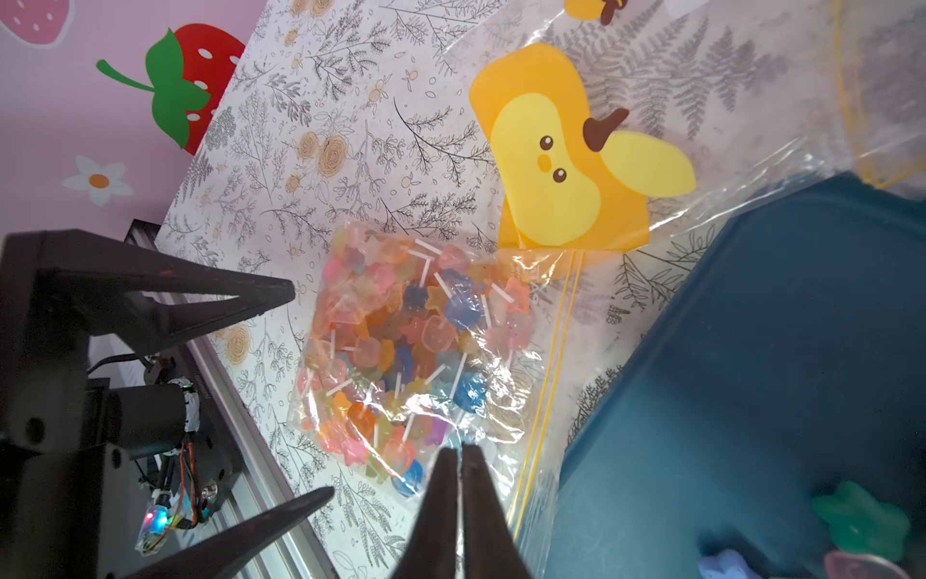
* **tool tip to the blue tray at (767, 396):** 0.149 meters
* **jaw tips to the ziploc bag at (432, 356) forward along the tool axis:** 0.114 meters
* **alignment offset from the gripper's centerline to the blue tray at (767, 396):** 0.139 meters to the right, then 0.020 meters down
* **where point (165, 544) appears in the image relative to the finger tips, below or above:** below
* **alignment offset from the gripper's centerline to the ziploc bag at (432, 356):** 0.019 meters to the left, then 0.052 meters down
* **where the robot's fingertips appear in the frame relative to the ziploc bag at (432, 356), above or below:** below
